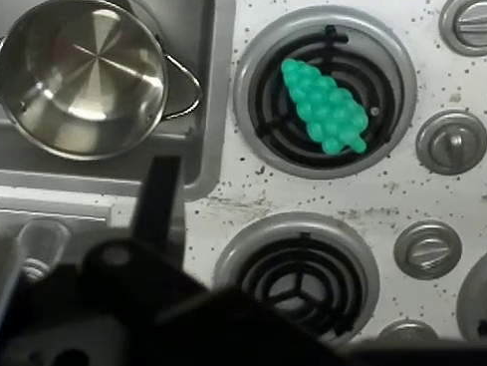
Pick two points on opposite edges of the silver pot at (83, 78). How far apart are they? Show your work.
Physical span ≈ 12.9 cm
Edges: (29, 10), (133, 146)
Span in pixels = sqrt((133 - 29)^2 + (146 - 10)^2) = 171 px
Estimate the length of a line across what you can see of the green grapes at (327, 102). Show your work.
Physical span ≈ 4.1 cm
Edges: (299, 119), (349, 90)
Span in pixels = sqrt((349 - 299)^2 + (119 - 90)^2) = 58 px
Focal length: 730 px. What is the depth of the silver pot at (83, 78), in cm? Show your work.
Depth = focal length * physical span / span in pixels = 730 * 12.9 / 171 = 55.1 cm
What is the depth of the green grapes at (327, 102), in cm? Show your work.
Depth = focal length * physical span / span in pixels = 730 * 4.1 / 58 = 51.6 cm
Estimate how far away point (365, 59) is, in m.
0.518
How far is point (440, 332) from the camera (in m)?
0.622
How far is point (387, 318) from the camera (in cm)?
61.6
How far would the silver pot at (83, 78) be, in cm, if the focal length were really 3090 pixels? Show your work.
Depth = focal length * physical span / span in pixels = 3090 * 12.9 / 171 = 233.1 cm
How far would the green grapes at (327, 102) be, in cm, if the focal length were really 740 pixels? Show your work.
Depth = focal length * physical span / span in pixels = 740 * 4.1 / 58 = 52.3 cm
